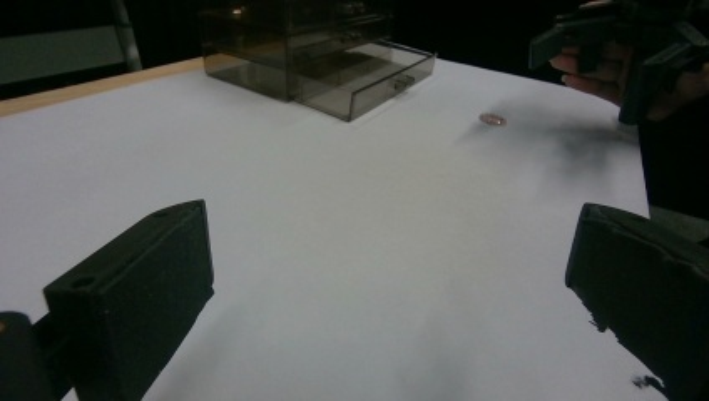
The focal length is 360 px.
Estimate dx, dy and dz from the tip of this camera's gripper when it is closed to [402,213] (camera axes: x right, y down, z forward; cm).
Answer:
(2.3, 0.1, 13.8)

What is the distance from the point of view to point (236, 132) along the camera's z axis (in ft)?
1.08

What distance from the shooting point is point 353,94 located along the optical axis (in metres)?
0.36

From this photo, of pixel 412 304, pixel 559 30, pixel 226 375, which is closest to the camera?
pixel 226 375

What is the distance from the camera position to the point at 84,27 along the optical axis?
1.21 meters

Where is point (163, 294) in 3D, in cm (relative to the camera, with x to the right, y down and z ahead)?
(-4.0, 2.0, 7.5)

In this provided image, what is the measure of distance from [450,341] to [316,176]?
6.21 inches

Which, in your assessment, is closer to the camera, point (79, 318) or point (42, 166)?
point (79, 318)

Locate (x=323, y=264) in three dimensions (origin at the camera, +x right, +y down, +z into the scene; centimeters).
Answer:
(-1.8, 3.6, 20.6)

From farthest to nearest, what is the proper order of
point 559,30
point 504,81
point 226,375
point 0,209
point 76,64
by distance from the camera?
1. point 76,64
2. point 504,81
3. point 559,30
4. point 0,209
5. point 226,375

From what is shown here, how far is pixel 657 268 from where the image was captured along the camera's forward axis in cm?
6.1

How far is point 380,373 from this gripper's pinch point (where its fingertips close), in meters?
0.08

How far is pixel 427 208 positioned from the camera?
0.26 metres

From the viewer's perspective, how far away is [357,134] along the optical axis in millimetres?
347

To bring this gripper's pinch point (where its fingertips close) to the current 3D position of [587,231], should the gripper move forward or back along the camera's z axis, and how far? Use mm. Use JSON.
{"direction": "back", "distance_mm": 40}

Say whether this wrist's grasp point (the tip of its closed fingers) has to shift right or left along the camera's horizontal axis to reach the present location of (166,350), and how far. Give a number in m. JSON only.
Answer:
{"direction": "left", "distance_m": 0.049}

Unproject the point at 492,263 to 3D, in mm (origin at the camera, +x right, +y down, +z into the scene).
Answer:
(83, 38, 218)

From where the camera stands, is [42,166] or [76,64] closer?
[42,166]

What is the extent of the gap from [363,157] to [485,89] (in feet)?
0.90

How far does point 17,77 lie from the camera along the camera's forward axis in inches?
46.29

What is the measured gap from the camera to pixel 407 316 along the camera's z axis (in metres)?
0.18

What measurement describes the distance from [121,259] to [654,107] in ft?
1.49

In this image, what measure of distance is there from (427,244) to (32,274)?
0.21 metres

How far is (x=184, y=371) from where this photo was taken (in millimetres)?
150

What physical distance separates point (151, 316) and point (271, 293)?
11.8 centimetres

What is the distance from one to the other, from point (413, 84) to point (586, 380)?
38.9 centimetres

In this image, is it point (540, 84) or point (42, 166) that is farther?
point (540, 84)
